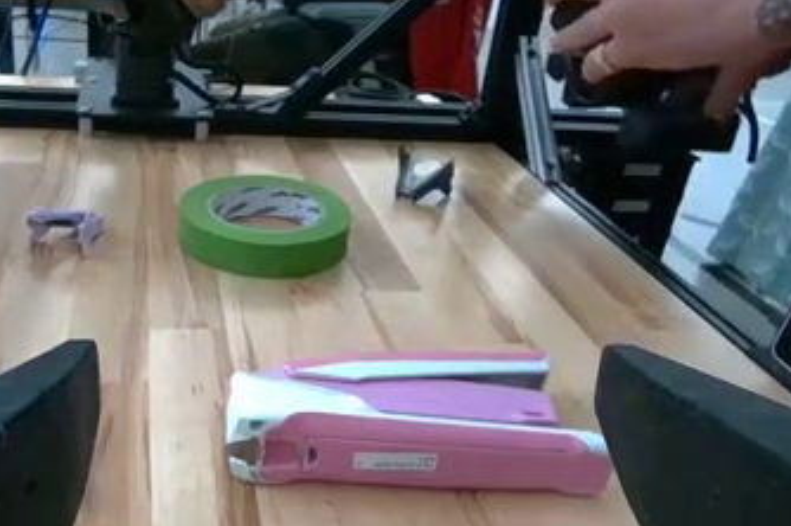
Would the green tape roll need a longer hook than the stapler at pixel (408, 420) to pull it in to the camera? yes
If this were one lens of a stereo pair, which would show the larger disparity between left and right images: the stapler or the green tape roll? the stapler
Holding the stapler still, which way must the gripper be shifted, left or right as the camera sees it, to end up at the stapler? right
